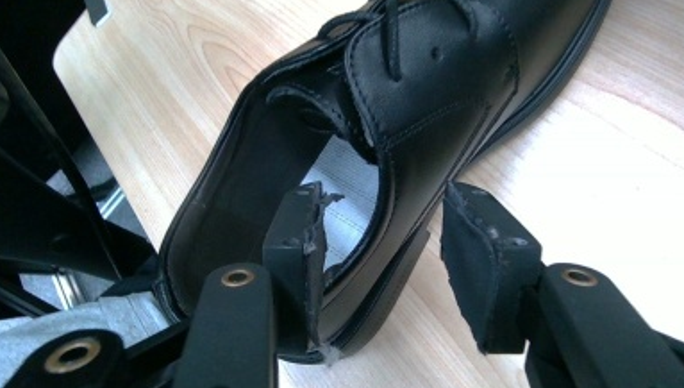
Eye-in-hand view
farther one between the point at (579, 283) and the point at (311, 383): point at (311, 383)
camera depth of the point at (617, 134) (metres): 0.176
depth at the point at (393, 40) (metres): 0.118
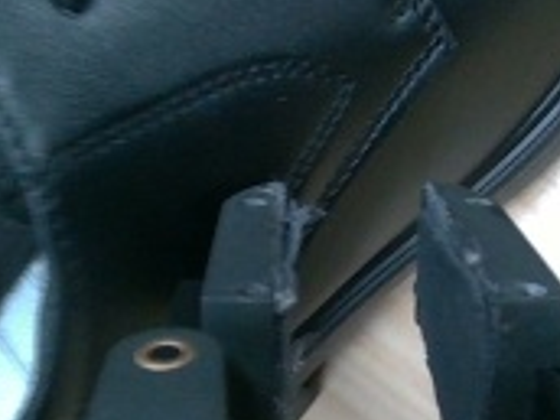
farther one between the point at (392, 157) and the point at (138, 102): point at (392, 157)
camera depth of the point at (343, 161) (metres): 0.105
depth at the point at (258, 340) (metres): 0.074
